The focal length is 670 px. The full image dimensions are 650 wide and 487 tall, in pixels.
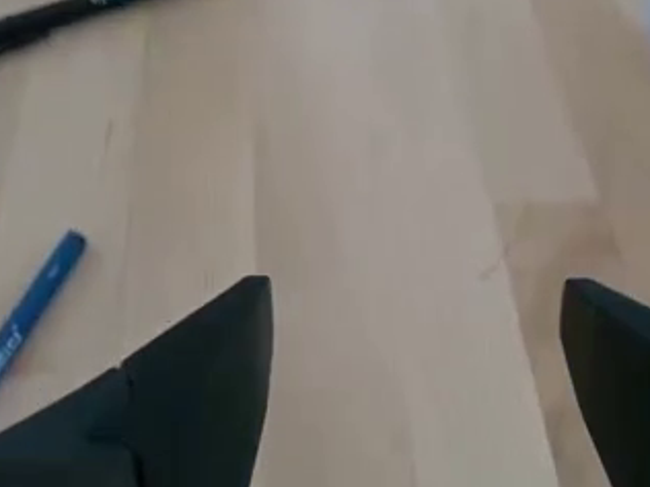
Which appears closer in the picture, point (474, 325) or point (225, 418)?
point (225, 418)

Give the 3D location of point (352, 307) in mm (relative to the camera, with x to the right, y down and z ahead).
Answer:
(10, 22, 238)

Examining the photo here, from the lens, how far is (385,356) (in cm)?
23.0

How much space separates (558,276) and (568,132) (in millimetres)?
72

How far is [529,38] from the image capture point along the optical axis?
30.7cm

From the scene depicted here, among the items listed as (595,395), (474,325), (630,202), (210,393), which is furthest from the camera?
(630,202)

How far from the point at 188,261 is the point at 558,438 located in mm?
140

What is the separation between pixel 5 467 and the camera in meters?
0.04

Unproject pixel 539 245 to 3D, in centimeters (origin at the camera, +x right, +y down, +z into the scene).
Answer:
(8.4, 0.1, 25.4)

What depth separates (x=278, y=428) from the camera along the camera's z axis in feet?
0.71

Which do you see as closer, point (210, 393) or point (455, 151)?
point (210, 393)

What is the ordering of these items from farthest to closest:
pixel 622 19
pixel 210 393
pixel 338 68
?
pixel 622 19
pixel 338 68
pixel 210 393

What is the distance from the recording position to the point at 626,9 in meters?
0.32

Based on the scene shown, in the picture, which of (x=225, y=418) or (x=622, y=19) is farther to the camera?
(x=622, y=19)

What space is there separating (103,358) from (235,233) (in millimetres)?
62

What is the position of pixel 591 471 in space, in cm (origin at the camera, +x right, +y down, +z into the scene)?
(8.6, 7.4, 21.5)

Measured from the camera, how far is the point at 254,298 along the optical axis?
0.319 feet

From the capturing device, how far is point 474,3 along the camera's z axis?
31.7cm

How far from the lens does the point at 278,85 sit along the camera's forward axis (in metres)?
0.28

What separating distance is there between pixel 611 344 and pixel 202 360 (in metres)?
0.06

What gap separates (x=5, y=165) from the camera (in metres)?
0.26

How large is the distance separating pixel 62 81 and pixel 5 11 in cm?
5.1
